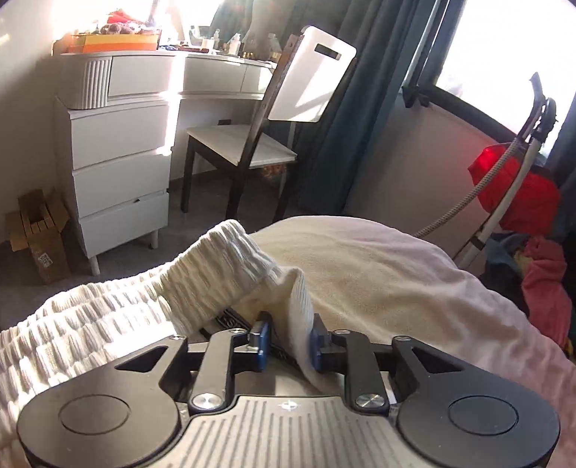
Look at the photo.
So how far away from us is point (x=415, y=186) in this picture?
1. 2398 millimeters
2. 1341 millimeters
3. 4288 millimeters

2

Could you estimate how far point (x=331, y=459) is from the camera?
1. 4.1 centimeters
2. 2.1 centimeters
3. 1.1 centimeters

1

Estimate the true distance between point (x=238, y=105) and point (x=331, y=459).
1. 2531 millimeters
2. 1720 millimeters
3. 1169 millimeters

2

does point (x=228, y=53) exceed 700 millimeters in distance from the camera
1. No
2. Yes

2

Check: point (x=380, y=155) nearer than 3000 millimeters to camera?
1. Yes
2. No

1

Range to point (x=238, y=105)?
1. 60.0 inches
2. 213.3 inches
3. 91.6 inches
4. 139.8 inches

1

